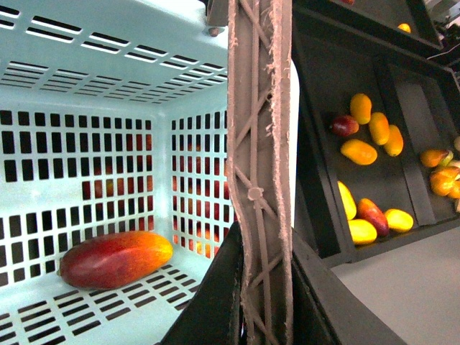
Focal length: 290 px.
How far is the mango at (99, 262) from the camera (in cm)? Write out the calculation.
Actual span: about 11.8 cm
Edges: (59, 268), (172, 253)
Span in pixels = sqrt((172 - 59)^2 + (268 - 253)^2) = 114 px
Depth = focal length * actual span / span in pixels = 290 * 11.8 / 114 = 30.0 cm
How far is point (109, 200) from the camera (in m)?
0.34
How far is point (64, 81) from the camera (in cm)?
25.0
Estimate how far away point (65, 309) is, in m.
0.27
